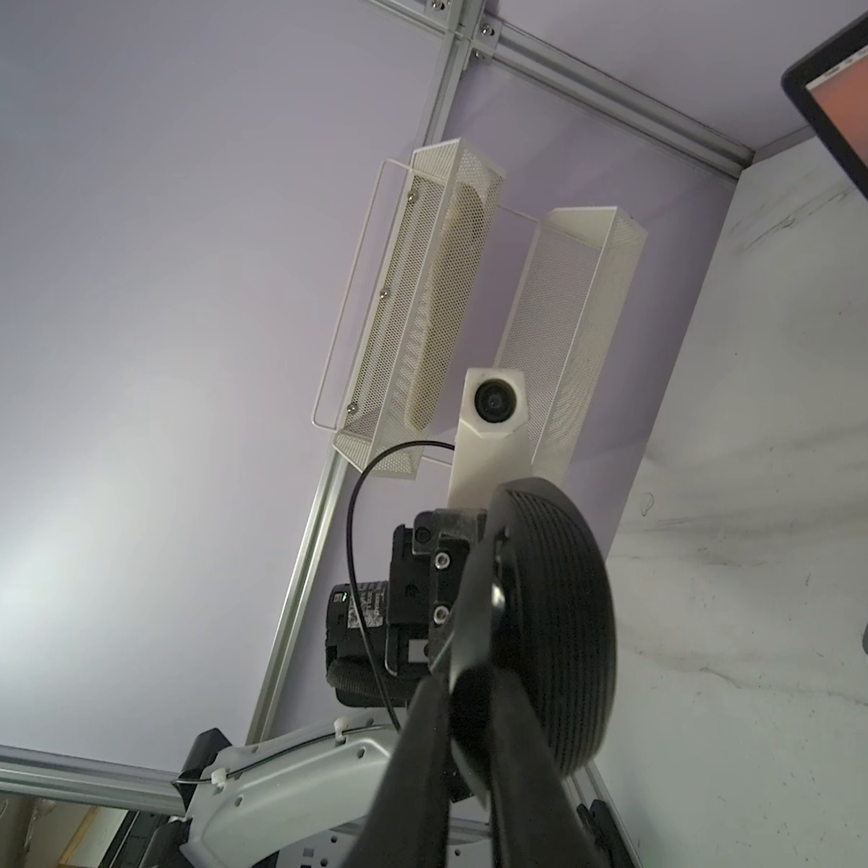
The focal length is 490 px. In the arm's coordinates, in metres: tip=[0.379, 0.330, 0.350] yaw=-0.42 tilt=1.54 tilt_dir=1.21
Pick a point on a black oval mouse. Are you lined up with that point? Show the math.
Black oval mouse: at (562, 623)
Going straight down, the gripper lands at: (578, 730)
Error right in the image: about 0.015 m (measured in the arm's xy plane; from this camera angle, the point appears left of the landing spot)
Error up in the image: about 0.010 m
Image right, in the arm's axes = (cos(yaw), sin(yaw)) = (cos(-0.42), sin(-0.42)) = (0.913, -0.408)
Image up, in the arm's axes = (-sin(yaw), cos(yaw)) = (0.408, 0.913)
Move = error right * image right + error up * image up = 0.015 * (0.913, -0.408) + 0.010 * (0.408, 0.913) = (0.018, 0.003) m
Goal = tip + move = (0.379, 0.330) + (0.018, 0.003) = (0.397, 0.333) m
Length of the move = sqrt(0.018^2 + 0.003^2) = 0.018 m
Lined up (within 0.02 m)? 0.018 < 0.02, so yes
